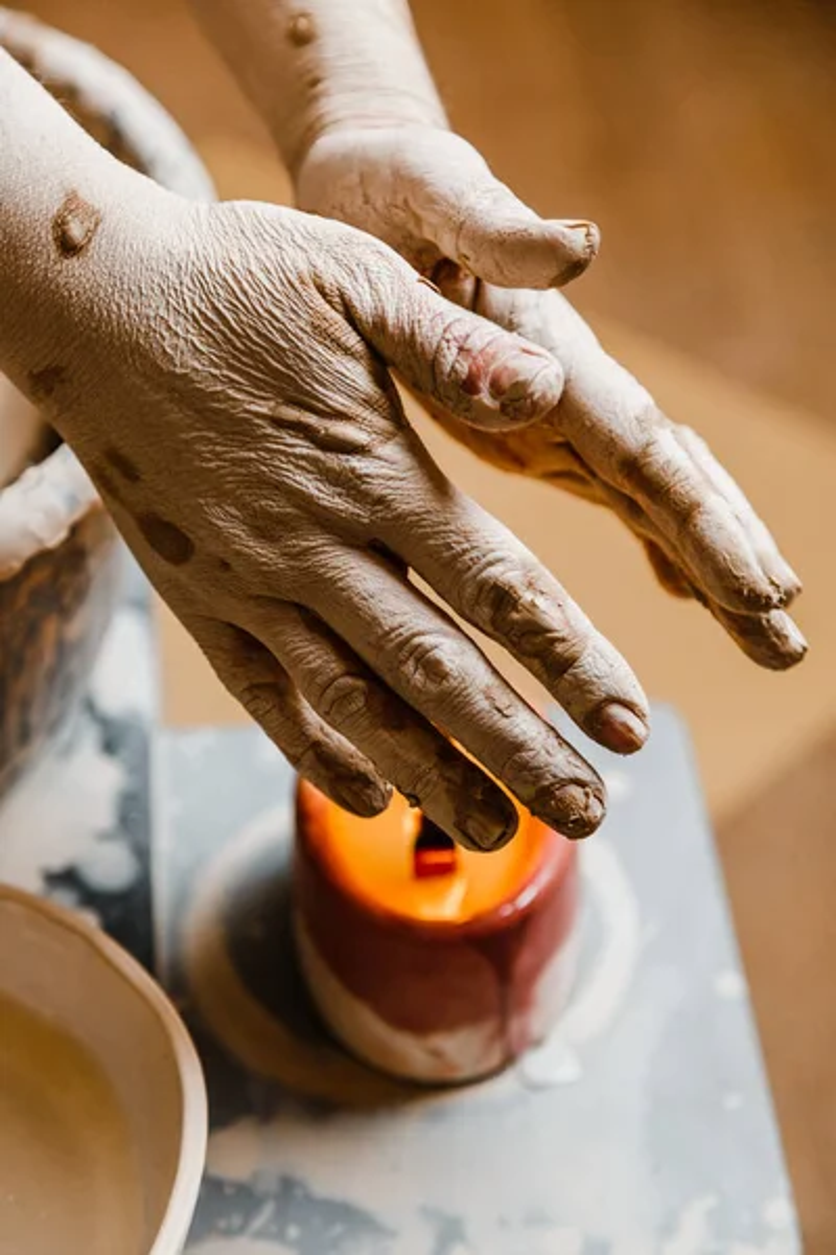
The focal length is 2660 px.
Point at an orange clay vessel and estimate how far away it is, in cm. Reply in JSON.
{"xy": [431, 938], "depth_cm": 72.7}
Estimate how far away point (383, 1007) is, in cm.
74.9
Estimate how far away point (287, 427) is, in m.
0.622
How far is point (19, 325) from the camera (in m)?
0.639
